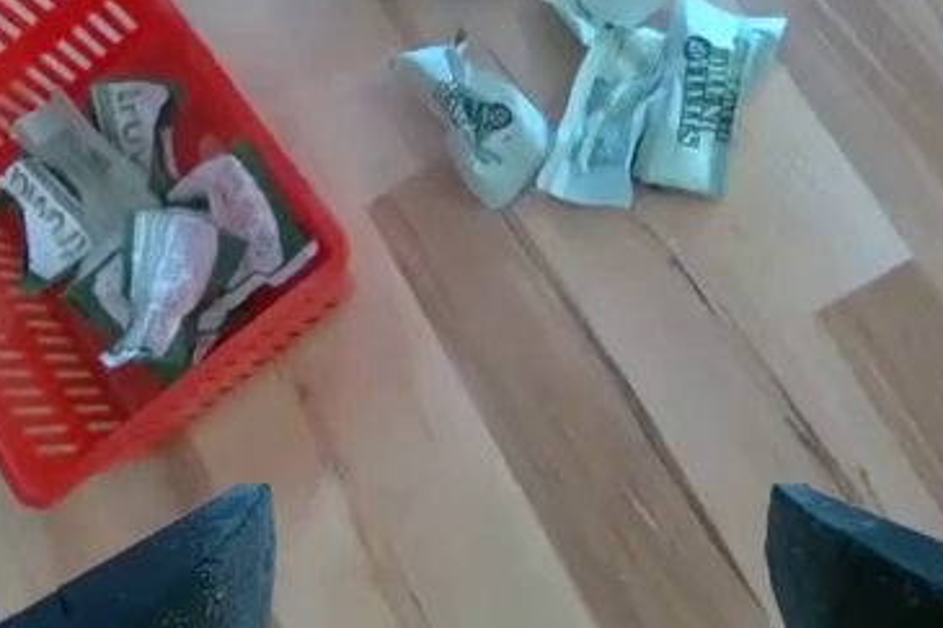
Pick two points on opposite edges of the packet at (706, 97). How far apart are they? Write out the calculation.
Real size ≈ 5.7 cm
Edge pixels: (681, 187), (731, 13)
Apparent size = √((731 - 681)² + (187 - 13)²) = 181 px
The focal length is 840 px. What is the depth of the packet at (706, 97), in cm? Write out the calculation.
Distance from the camera = focal length · real size / apparent size = 840 · 5.7 / 181 = 26.5 cm
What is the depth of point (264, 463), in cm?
27.1
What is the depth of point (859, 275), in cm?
24.1
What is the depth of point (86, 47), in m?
0.284
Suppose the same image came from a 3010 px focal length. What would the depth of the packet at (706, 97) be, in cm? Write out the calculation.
Distance from the camera = focal length · real size / apparent size = 3010 · 5.7 / 181 = 94.8 cm
